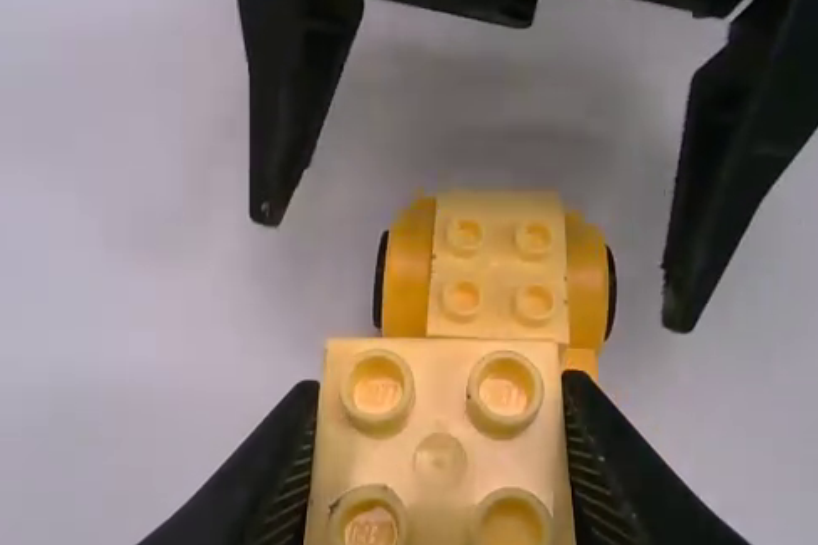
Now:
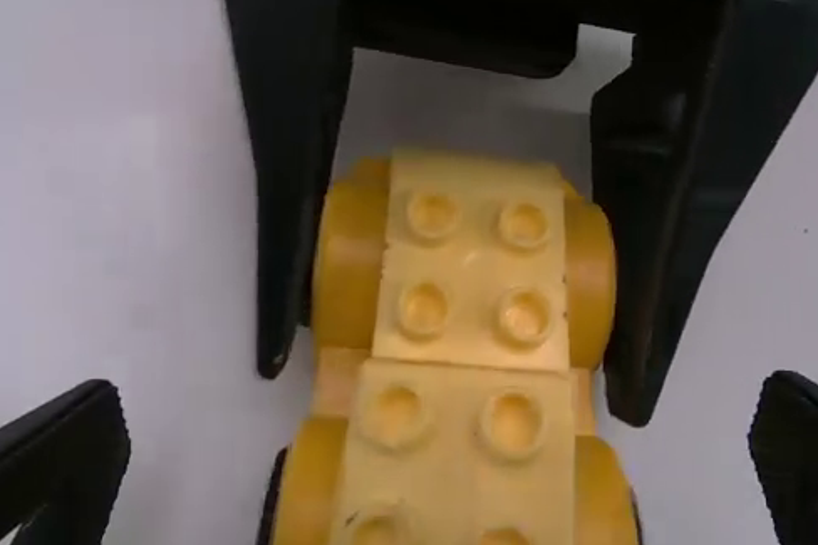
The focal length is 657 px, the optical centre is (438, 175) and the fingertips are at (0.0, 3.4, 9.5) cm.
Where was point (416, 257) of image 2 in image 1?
[456, 264]
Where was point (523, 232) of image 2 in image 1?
[534, 244]
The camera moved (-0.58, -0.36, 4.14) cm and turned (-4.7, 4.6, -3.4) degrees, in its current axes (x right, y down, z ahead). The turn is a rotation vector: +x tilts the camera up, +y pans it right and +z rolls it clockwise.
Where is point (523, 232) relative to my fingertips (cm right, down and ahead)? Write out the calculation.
Same point in image 1: (534, 244)
Lens distortion: small
Corrected for the turn = (534, 244) rotated by (4.7, -4.6, 3.4) degrees = (478, 193)
Parallax in x = 478 - 523 = -45 px
Pixels from centre = 478 - 438 = 40 px
Depth = (focal length · move right - pixels from centre · move ahead) / parallax = (657 · (-0.58) - 40 · 4.14) / (-45) = (-381.06 - 165.6) / (-45) = -546.66 / (-45) = 12.1 cm
Right of the camera = (x - centre x) · depth / focal length = (523 - 438) · 12.1 / 657 = 1.6 cm
Down from the camera = (y - centre y) · depth / focal length = (232 - 175) · 12.1 / 657 = 1.0 cm
Offset = (right, down, depth) - fingertips = (1.6, 1.0, 12.1) - (0.0, 3.4, 9.5) = (1.6, -2.4, 2.6) cm
Between the fingers? no
